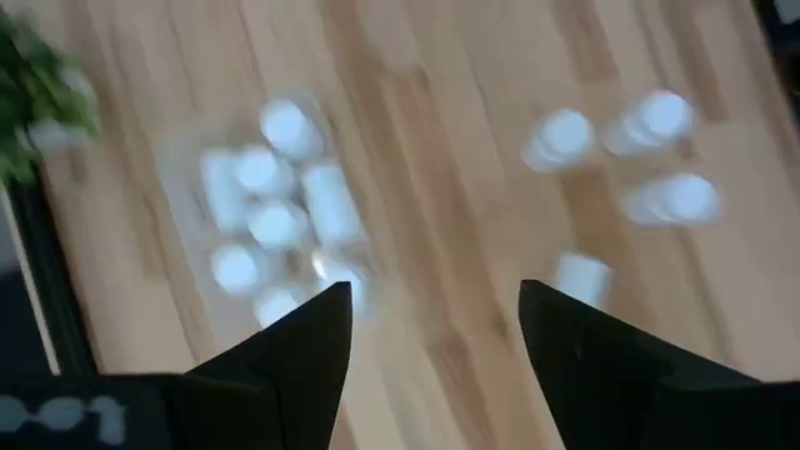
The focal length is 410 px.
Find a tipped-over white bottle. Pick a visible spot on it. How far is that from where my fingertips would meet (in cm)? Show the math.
Where the fingertips would meet: at (440, 299), depth ≈ 11.0 cm
Tipped-over white bottle: at (559, 144), depth ≈ 32.0 cm
Ahead = object depth − fingertip depth = 32.0 − 11.0 = 21.0 cm
Right of the fingertips ≈ 11.4 cm
Down from the fingertips ≈ -8.6 cm
Distance = √(ahead² + right² + down²) = √(21.0² + 11.4² + (-8.6)²) = 25.4 cm
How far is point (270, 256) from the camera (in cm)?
35.0
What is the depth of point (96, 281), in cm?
40.2
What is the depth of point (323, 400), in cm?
8.0
